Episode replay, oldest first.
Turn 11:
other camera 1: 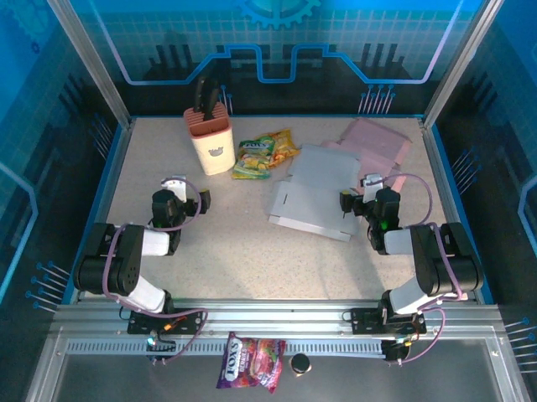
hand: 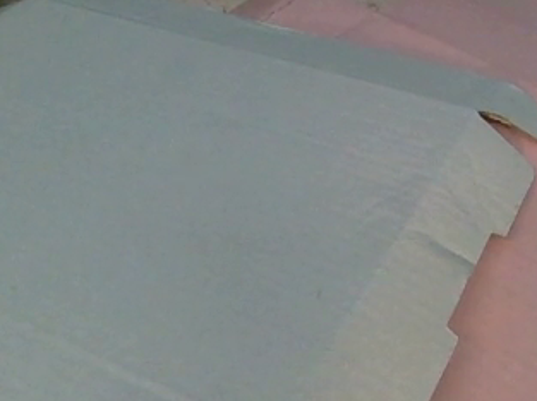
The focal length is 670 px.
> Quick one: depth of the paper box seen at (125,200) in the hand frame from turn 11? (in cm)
20.7
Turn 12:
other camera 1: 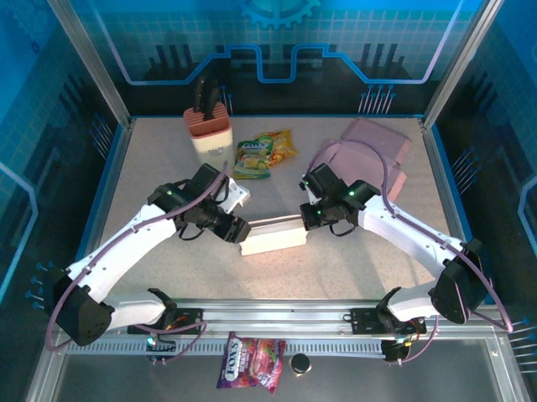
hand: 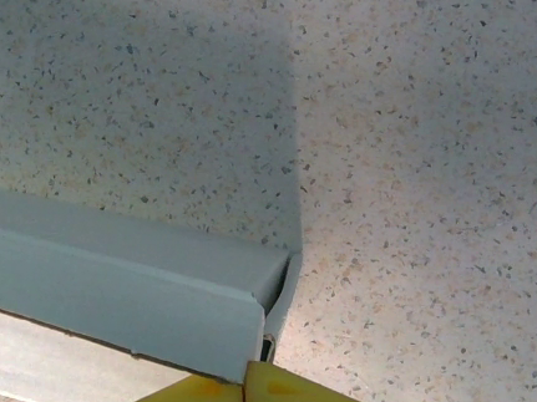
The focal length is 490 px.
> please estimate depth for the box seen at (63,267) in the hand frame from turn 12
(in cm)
11.0
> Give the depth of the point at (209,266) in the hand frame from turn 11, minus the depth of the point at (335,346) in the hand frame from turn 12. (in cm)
-4.5
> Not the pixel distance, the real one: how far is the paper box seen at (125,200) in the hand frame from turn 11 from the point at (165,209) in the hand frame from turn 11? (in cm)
1.3
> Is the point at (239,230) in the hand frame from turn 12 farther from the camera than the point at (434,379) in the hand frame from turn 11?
Yep.
